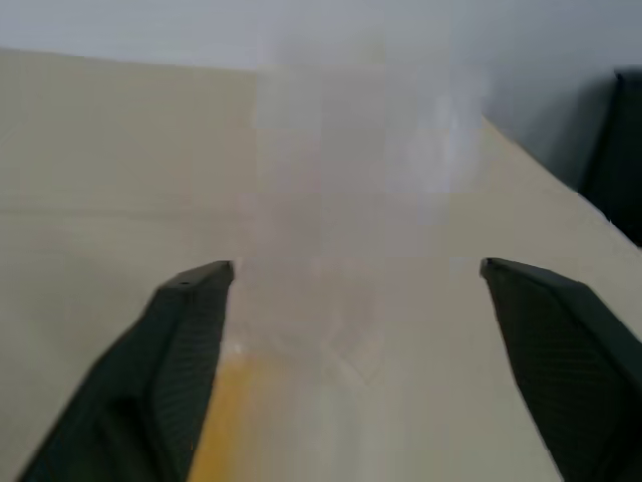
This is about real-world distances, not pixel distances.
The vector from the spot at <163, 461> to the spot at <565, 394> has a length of 6.9 centimeters.
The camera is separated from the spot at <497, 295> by 9.6 centimeters.
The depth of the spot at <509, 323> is 9.1 centimeters.
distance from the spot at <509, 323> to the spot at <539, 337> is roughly 1.3 centimeters
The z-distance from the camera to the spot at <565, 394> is 7.0 centimeters.
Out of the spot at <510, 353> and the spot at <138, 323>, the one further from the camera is the spot at <510, 353>.
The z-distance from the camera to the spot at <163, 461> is 6.1 centimeters.
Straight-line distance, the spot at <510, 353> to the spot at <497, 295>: 1.4 centimeters.
